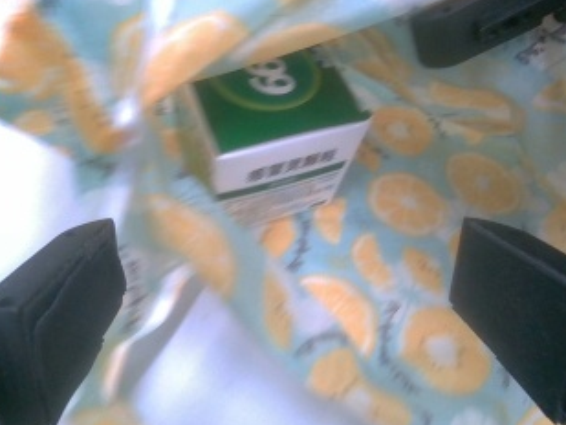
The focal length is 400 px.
1. orange-print cloth bag visible? (Y/N)
Y
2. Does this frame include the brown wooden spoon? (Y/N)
N
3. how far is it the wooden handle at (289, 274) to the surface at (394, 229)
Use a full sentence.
There isn't a wooden handle in this view.
4. Range to the surface at (248, 367)? Use a full sentence.
Relative to the camera, the surface at (248, 367) sits at a depth of 19 cm.
